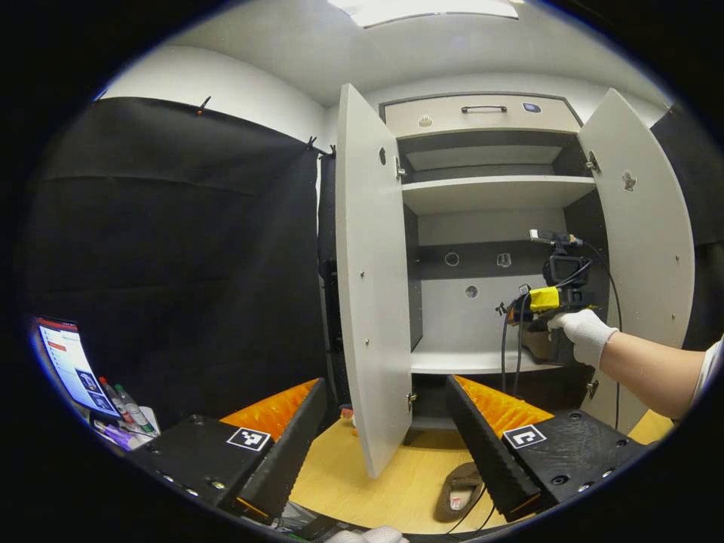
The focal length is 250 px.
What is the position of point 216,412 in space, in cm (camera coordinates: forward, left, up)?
(71.9, 64.9, -67.3)

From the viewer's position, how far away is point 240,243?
0.925 metres

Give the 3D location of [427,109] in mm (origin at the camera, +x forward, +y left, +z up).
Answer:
(499, -163, 503)

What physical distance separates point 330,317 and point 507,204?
3.470ft

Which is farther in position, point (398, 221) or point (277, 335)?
point (277, 335)

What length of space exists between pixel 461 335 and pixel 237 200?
3.473 ft

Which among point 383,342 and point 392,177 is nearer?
point 383,342

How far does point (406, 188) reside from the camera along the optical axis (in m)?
0.515

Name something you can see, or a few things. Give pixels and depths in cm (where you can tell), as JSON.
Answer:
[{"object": "floor", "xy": [372, 483]}, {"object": "shoe cabinet", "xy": [492, 191], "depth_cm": 49.7}, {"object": "drawer handle", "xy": [484, 108], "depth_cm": 42.9}]

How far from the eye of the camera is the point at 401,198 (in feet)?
1.666

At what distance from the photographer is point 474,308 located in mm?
694

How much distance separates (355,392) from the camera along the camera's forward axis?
0.913 ft

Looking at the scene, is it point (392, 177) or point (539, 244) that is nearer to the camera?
point (392, 177)

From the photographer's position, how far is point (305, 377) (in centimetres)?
113.2

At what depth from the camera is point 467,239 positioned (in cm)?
70.2

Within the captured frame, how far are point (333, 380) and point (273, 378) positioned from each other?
42.8 cm

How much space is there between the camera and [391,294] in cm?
40.9

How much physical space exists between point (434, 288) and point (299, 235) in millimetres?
760
